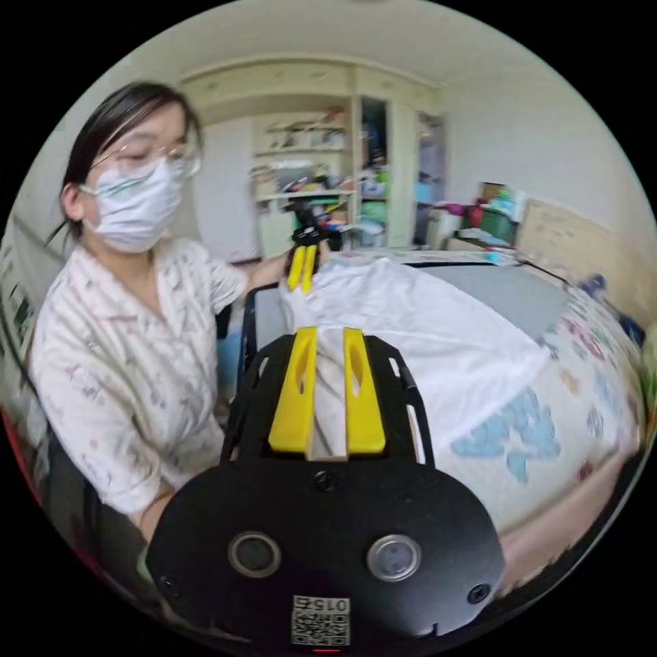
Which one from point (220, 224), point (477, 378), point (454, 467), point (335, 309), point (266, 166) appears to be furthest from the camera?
point (220, 224)

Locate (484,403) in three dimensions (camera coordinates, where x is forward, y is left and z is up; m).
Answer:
(0.199, -0.205, -0.094)

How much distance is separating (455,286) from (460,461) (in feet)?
1.699

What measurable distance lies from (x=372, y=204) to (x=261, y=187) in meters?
1.297

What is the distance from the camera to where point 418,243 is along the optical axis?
8.062 feet

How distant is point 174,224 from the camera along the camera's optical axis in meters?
1.406

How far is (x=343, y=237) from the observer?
6.653 ft

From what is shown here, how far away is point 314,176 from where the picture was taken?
1957 millimetres

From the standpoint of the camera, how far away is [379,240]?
2307 mm

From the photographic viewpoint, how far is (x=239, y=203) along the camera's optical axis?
2049 millimetres

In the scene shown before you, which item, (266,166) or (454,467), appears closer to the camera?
(454,467)

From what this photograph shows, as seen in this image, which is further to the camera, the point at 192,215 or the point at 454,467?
the point at 192,215

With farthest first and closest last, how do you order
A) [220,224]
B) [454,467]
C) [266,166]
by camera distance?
[220,224] → [266,166] → [454,467]

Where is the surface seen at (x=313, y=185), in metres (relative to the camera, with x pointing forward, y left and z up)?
(1.867, 0.182, 1.689)

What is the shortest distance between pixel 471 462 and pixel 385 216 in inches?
101.95

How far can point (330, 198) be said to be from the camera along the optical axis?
197.3 centimetres

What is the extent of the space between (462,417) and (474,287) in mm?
508

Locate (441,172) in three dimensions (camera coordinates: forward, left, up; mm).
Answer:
(1755, -1455, 2086)

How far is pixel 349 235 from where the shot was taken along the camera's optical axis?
2.003 meters

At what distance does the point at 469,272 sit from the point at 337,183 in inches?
83.06

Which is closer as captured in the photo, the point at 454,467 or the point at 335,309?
the point at 454,467

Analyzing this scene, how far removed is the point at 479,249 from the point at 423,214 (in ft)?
4.429

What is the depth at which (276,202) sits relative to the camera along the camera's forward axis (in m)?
1.812
